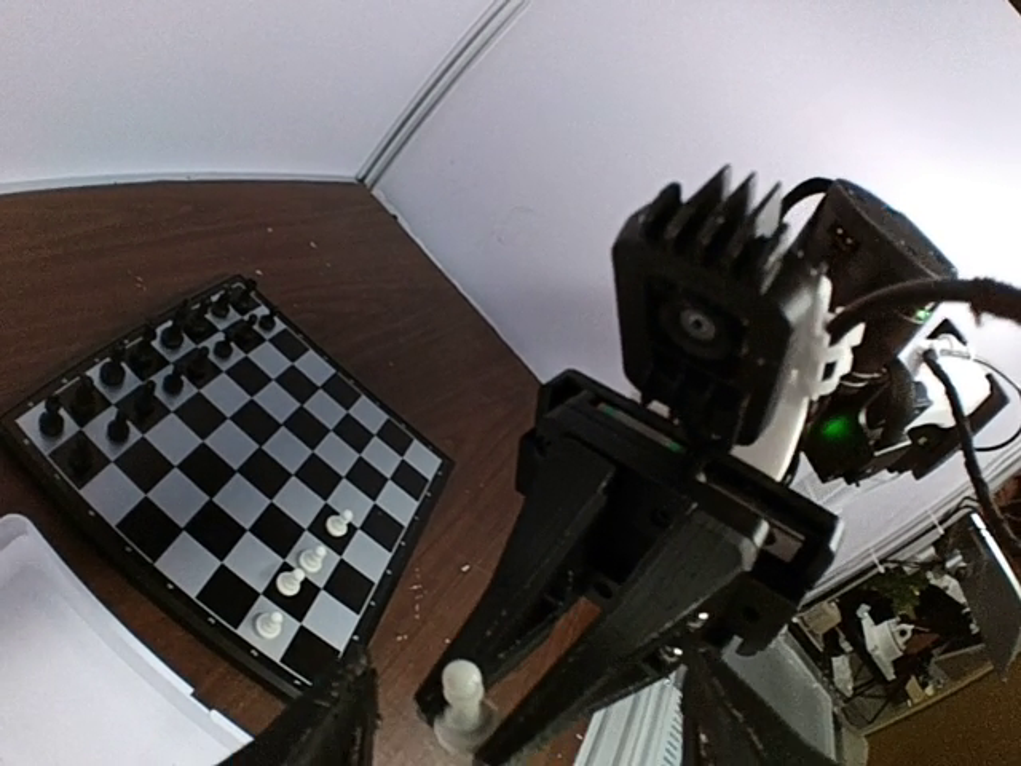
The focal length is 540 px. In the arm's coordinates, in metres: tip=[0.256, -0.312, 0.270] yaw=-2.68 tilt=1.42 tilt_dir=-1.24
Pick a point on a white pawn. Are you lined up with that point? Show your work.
White pawn: pixel (466, 725)
Where the gripper would land if lowered vertically: (473, 703)
Offset right in the image ≈ 0.001 m
Offset up in the image ≈ -0.005 m
Image right, in the arm's axes = (cos(yaw), sin(yaw)) = (cos(-2.68), sin(-2.68)) = (-0.895, -0.445)
Image up, in the arm's axes = (-sin(yaw), cos(yaw)) = (0.445, -0.895)
Move = offset right × image right + offset up × image up = 0.001 × (-0.895, -0.445) + (-0.005) × (0.445, -0.895) = (-0.003, 0.004) m
Target = tip + move = (0.256, -0.312) + (-0.003, 0.004) = (0.253, -0.308) m
Length of the move = √((-0.003)² + 0.004²) = 0.005 m
Lined up (within 0.02 m)? 0.005 < 0.02, so yes
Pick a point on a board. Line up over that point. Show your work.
Board: pixel (220, 482)
Where the gripper would land if lowered vertically: (473, 703)
Offset right in the image ≈ -0.077 m
Offset up in the image ≈ 0.181 m
Image right, in the arm's axes = (cos(yaw), sin(yaw)) = (cos(-2.68), sin(-2.68)) = (-0.895, -0.445)
Image up, in the arm's axes = (-sin(yaw), cos(yaw)) = (0.445, -0.895)
Move = offset right × image right + offset up × image up = -0.077 × (-0.895, -0.445) + 0.181 × (0.445, -0.895) = (0.149, -0.128) m
Target = tip + move = (0.256, -0.312) + (0.149, -0.128) = (0.405, -0.440) m
Length of the move = √(0.149² + (-0.128)²) = 0.196 m
Lined up to begin with (within 0.02 m)? 0.196 ≥ 0.02, so no
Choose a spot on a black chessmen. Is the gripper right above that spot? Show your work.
Black chessmen: pixel (112, 374)
Where the gripper would land if lowered vertically: (473, 703)
Offset right in the image ≈ -0.184 m
Offset up in the image ≈ 0.200 m
Image right, in the arm's axes = (cos(yaw), sin(yaw)) = (cos(-2.68), sin(-2.68)) = (-0.895, -0.445)
Image up, in the arm's axes = (-sin(yaw), cos(yaw)) = (0.445, -0.895)
Move = offset right × image right + offset up × image up = -0.184 × (-0.895, -0.445) + 0.200 × (0.445, -0.895) = (0.254, -0.097) m
Target = tip + move = (0.256, -0.312) + (0.254, -0.097) = (0.510, -0.409) m
Length of the move = √(0.254² + (-0.097)²) = 0.272 m
Lined up (within 0.02 m)? 0.272 ≥ 0.02, so no
